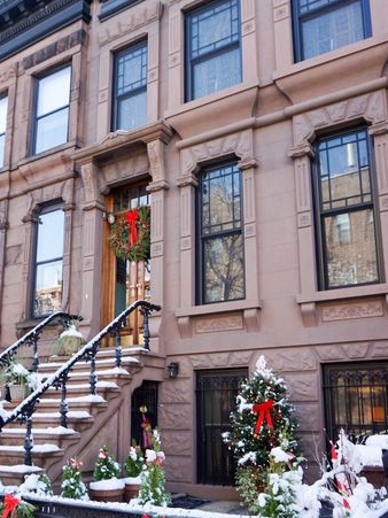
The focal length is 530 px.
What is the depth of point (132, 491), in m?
6.72
